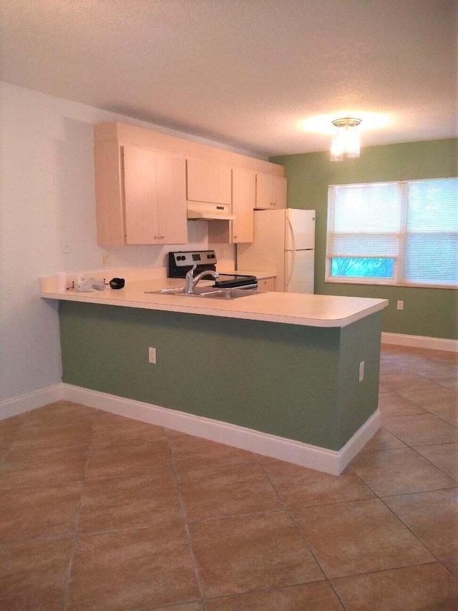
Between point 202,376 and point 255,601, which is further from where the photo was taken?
point 202,376

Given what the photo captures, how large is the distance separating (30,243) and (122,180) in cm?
83

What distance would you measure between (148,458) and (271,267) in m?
3.11

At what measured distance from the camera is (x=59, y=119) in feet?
11.5

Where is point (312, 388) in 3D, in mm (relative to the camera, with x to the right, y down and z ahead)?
(459, 459, 2605)

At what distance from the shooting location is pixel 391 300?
555 cm

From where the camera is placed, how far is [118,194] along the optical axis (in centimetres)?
365

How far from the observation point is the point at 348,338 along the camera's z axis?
2.60 meters

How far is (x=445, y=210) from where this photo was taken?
5.17 meters

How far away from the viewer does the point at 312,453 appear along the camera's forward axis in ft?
8.61

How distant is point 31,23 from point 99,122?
1516 mm

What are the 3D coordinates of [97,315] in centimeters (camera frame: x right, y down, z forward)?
(-97, 8, 350)

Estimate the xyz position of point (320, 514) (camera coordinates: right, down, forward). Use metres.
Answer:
(0.43, 0.98, 2.21)

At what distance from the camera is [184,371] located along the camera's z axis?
3.10 meters

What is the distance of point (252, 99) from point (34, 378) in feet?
8.69

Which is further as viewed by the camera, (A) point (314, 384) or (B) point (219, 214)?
(B) point (219, 214)

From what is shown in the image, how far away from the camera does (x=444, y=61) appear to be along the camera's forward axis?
2777 millimetres

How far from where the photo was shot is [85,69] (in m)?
2.91

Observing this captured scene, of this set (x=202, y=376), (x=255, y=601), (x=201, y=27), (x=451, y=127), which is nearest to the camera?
(x=255, y=601)

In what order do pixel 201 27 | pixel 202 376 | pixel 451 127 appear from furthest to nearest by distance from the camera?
pixel 451 127, pixel 202 376, pixel 201 27

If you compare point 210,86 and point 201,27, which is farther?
point 210,86

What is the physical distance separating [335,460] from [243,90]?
2496 millimetres

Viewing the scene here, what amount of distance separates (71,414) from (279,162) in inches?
162
